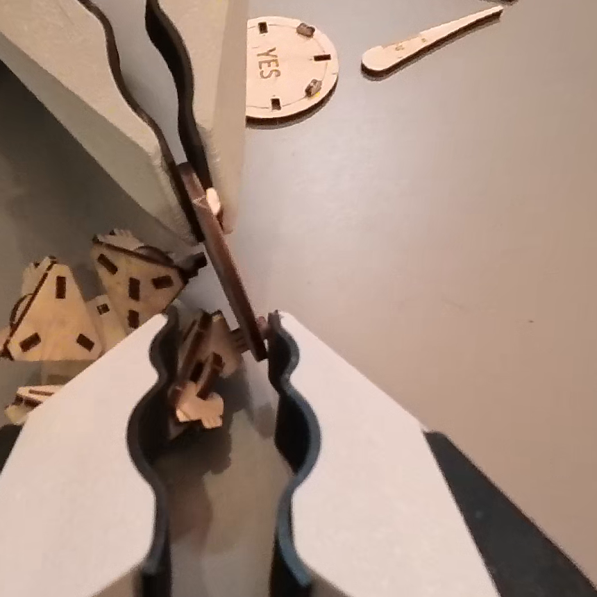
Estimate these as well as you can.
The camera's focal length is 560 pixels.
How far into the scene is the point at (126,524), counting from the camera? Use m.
0.07 meters
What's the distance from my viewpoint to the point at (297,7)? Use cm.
25 centimeters
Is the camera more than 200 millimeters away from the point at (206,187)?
no
